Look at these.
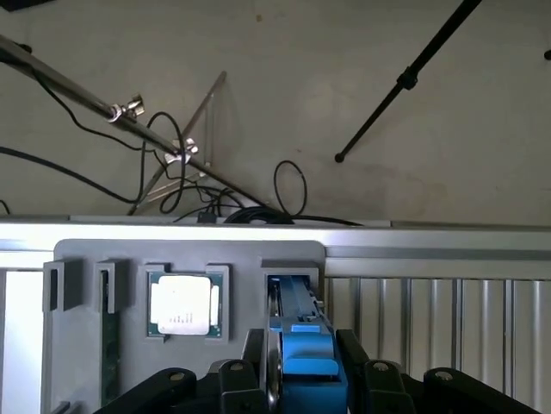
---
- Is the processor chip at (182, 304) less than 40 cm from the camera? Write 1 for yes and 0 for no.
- 1
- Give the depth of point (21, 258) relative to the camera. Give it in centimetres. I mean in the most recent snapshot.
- 26.3 cm
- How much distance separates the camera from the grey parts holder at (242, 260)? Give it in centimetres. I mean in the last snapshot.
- 25.6 cm
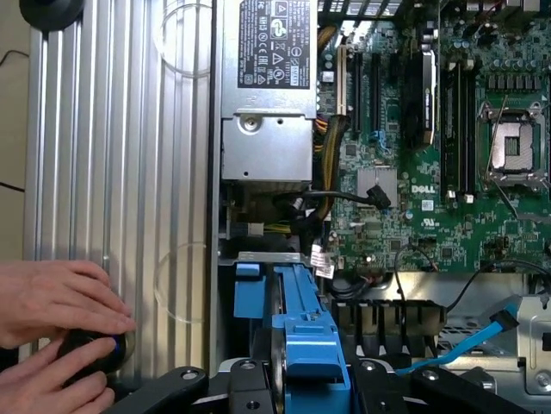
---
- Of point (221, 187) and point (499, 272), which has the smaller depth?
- point (221, 187)
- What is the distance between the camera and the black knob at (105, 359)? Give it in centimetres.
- 36.5 cm
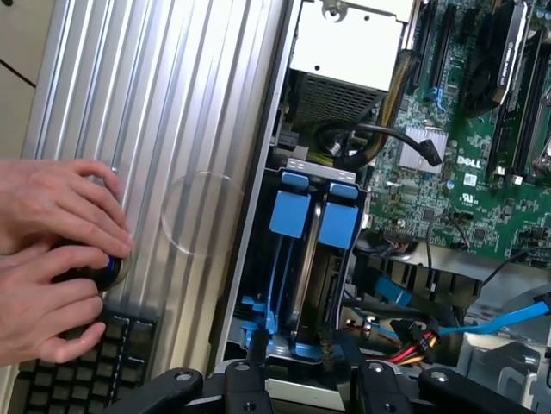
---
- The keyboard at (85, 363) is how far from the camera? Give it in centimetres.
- 33.8 cm
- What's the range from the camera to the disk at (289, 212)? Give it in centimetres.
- 21.5 cm
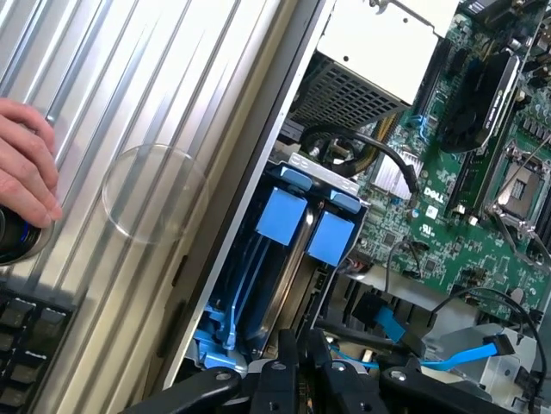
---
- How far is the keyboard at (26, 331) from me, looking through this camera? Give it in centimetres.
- 27.7 cm
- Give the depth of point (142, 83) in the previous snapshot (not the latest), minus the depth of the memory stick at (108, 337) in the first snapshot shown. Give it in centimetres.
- 13.5 cm
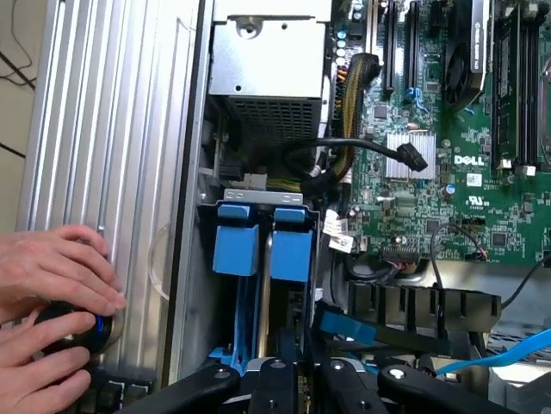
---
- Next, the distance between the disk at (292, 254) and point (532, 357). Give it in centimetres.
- 19.8 cm
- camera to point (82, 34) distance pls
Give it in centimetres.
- 39.9 cm
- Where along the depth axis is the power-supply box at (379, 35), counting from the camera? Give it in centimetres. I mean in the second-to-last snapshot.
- 18.4 cm
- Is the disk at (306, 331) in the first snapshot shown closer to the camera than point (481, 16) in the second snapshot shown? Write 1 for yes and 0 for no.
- 1
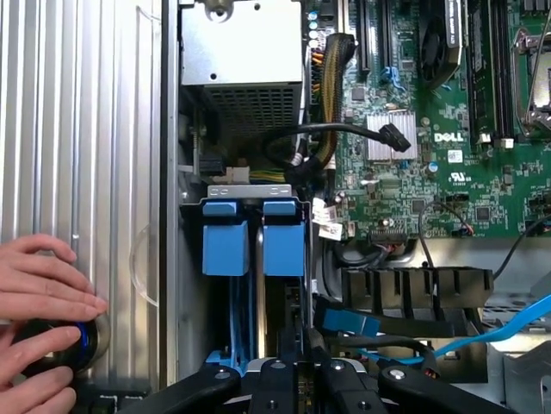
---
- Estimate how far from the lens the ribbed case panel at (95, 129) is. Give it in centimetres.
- 35.9 cm
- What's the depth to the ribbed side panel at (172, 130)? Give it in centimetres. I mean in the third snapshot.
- 37.7 cm
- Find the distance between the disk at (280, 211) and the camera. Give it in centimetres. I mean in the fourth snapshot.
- 18.4 cm
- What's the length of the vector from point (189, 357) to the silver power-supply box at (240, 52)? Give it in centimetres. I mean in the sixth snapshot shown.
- 17.4 cm
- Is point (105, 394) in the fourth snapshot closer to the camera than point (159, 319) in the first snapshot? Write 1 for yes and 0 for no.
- 0
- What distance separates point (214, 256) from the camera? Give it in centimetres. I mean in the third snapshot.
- 37.8 cm
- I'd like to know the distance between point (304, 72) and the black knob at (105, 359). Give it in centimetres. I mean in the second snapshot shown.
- 35.3 cm
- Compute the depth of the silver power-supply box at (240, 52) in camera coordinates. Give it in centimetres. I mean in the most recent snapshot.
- 17.6 cm
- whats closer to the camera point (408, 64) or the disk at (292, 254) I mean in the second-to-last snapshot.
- the disk at (292, 254)
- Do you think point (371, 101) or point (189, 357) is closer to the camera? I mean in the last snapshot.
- point (189, 357)
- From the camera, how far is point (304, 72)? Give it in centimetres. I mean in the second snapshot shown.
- 23.7 cm
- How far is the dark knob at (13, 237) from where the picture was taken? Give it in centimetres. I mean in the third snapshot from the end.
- 26.4 cm
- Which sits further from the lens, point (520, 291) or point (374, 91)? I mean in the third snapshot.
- point (520, 291)
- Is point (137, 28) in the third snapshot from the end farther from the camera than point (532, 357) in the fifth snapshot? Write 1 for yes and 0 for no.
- 1
